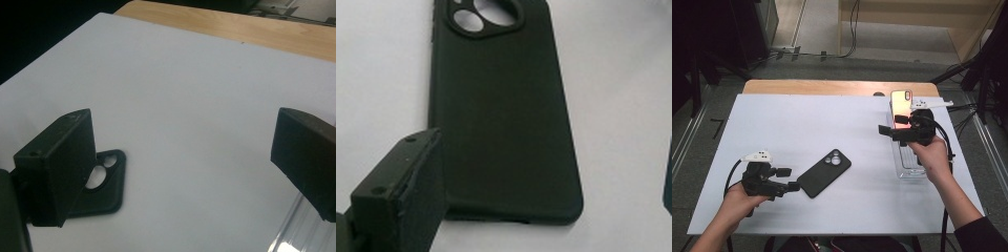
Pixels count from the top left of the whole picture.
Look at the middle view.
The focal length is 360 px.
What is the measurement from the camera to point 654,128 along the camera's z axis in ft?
0.792

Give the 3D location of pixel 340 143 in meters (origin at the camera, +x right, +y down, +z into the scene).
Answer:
(-0.070, 0.008, 0.156)

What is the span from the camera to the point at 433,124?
6.60 inches

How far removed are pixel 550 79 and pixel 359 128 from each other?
0.108m

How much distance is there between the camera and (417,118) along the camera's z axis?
176 millimetres

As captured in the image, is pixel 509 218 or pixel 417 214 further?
pixel 509 218

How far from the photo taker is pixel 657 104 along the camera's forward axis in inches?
10.15

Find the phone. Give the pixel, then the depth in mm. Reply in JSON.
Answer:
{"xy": [500, 92], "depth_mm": 191}

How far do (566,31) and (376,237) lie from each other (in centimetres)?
22.3

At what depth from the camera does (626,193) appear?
20.1 centimetres

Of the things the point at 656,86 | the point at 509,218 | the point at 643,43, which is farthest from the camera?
the point at 643,43

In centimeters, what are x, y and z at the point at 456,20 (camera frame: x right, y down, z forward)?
(-2.7, -6.1, 21.0)

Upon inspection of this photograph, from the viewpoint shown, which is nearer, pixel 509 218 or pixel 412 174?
pixel 412 174

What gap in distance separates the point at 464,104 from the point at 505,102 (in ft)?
0.075

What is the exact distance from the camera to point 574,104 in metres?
0.224

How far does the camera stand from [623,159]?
0.214 meters

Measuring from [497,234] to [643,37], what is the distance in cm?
22.2

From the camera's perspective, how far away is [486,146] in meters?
0.170
